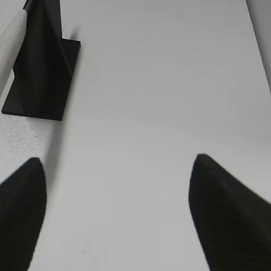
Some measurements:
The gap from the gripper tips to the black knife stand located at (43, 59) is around 30.9 cm.
